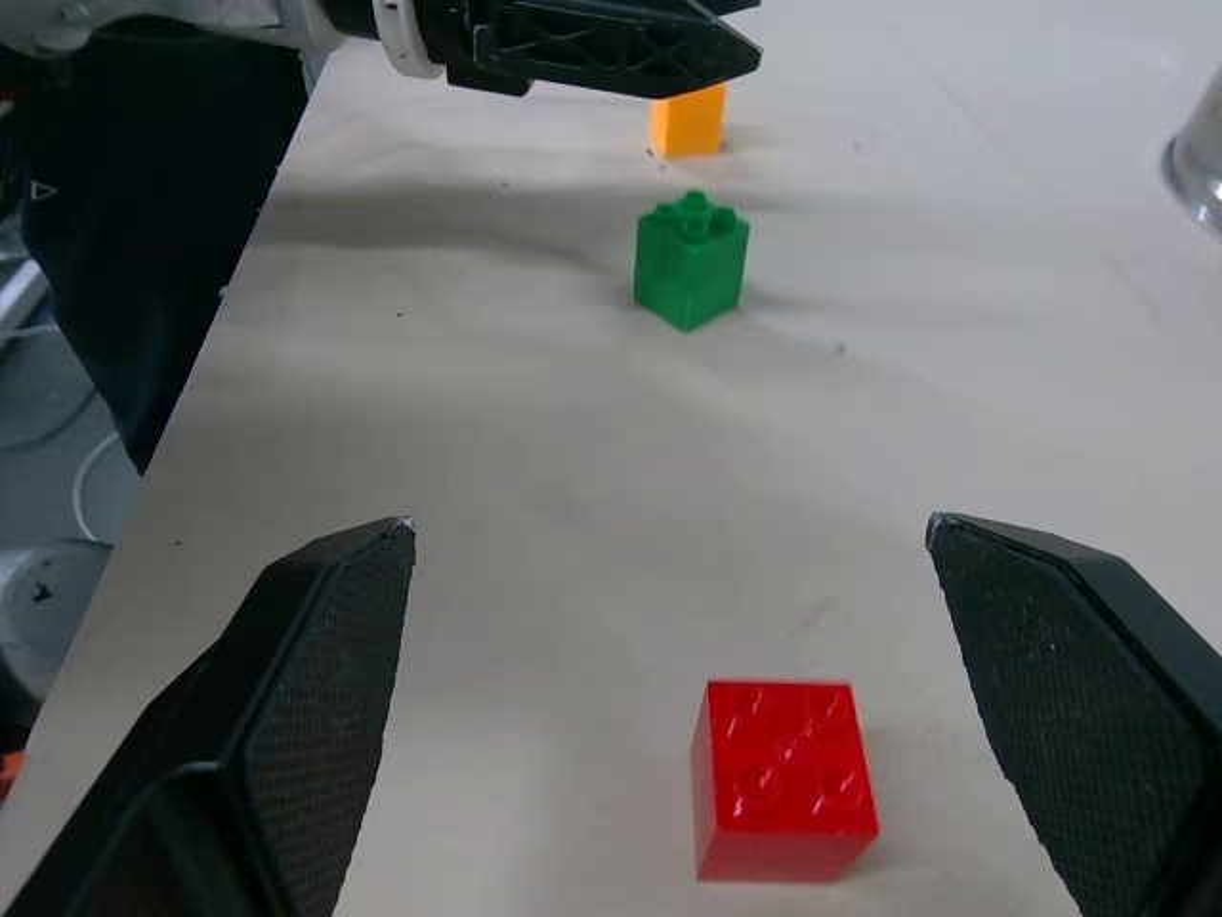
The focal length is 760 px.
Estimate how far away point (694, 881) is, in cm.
16.7
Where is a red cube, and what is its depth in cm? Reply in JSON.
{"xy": [783, 801], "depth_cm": 15.1}
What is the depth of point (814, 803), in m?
0.150
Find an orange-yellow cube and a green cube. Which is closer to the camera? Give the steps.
Orange-yellow cube: pixel (690, 119), depth ≈ 38.3 cm
Green cube: pixel (694, 239), depth ≈ 27.7 cm
Compare the depths: 27.7 < 38.3
Answer: green cube
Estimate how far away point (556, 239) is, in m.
0.338
